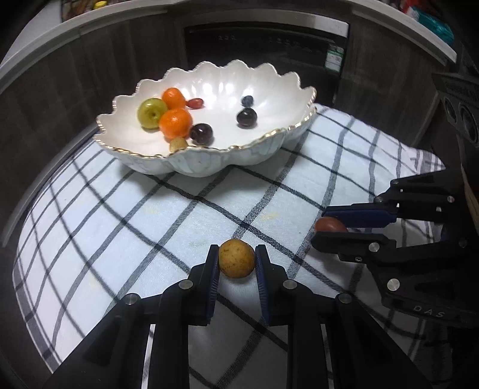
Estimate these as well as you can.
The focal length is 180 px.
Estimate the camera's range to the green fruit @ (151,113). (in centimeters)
Depth: 21.3 cm.
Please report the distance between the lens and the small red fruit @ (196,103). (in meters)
I'd say 0.261 m.
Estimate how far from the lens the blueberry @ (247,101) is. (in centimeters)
Roughly 26.0 cm from the viewpoint.
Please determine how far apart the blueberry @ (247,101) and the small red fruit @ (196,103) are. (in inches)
About 3.2 in, straight-line.
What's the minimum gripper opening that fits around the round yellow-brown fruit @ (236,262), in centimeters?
Close to 2.2 cm.
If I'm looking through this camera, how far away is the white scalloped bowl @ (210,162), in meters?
The white scalloped bowl @ (210,162) sits about 0.133 m away.
